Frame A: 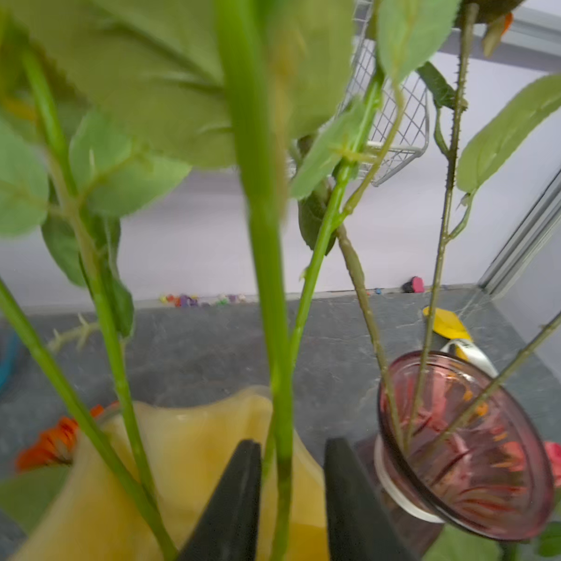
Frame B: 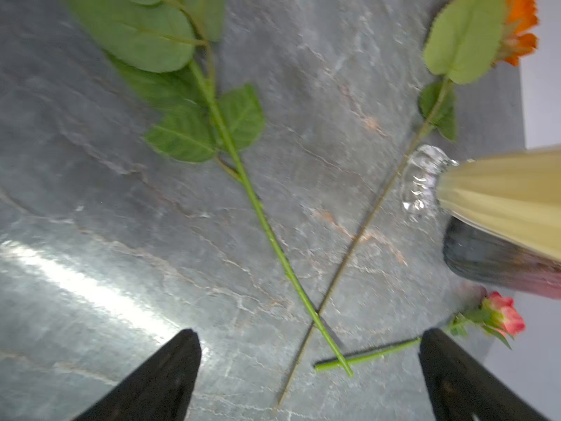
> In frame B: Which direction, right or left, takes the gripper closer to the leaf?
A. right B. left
A. right
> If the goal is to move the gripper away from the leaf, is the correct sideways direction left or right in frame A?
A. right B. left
B. left
